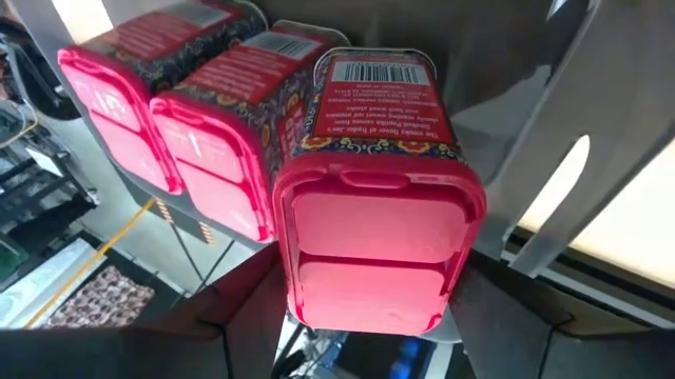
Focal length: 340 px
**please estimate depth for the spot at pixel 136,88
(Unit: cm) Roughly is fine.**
13

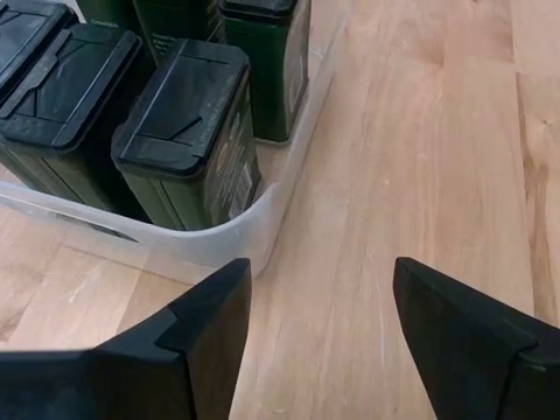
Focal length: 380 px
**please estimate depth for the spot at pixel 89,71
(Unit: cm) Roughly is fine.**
13

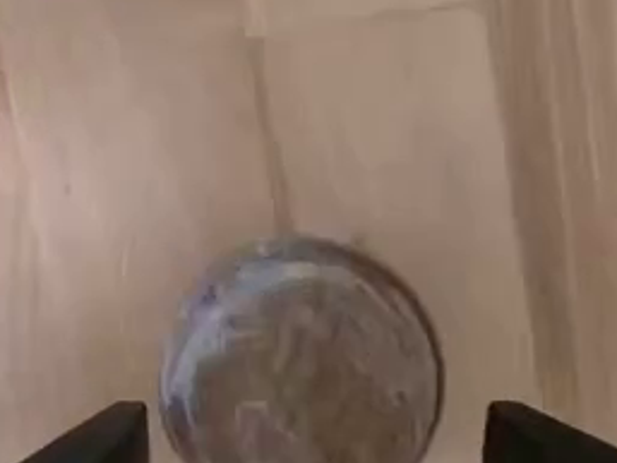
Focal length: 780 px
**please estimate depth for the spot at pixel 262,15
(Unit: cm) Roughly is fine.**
15

